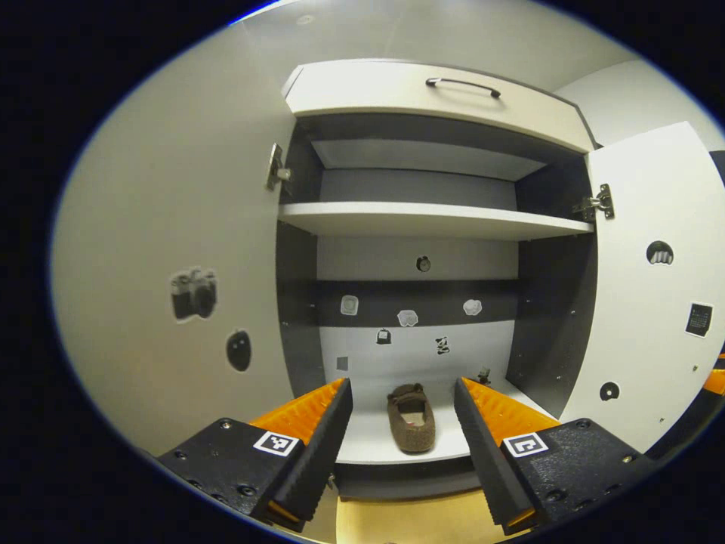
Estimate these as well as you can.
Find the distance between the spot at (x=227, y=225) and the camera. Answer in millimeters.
162 mm
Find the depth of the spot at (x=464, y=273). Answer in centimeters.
51.0 cm
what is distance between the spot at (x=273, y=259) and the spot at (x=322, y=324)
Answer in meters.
0.325 m
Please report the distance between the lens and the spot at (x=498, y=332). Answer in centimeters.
51.3 cm
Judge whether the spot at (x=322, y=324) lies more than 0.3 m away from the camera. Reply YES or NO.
YES
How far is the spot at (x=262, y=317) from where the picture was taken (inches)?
8.6 in
